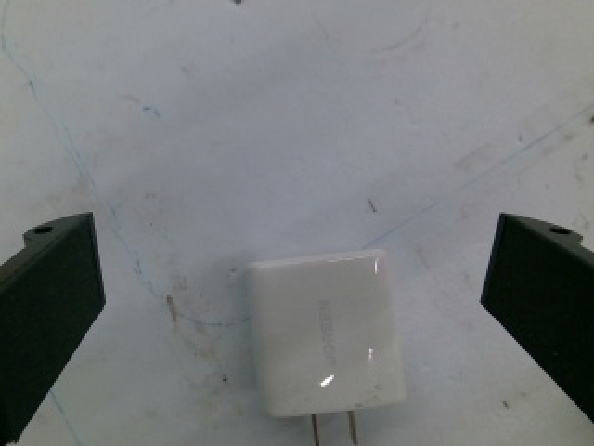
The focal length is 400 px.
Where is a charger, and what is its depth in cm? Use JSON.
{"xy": [323, 326], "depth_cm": 12.8}
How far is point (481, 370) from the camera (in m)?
0.150
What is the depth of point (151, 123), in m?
0.163
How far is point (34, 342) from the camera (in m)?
0.072
